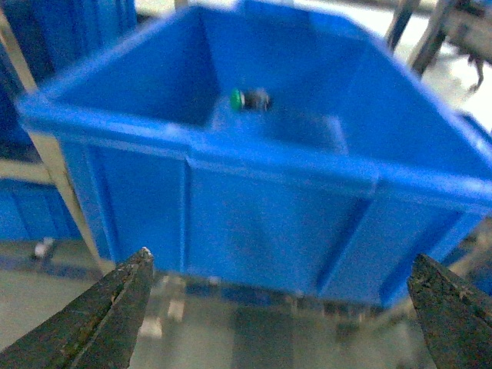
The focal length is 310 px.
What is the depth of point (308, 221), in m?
0.229
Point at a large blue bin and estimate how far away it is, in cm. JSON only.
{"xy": [317, 195], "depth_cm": 21.0}
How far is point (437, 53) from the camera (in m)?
0.839
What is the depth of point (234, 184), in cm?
21.0
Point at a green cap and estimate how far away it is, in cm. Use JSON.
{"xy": [236, 95], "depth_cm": 56.5}
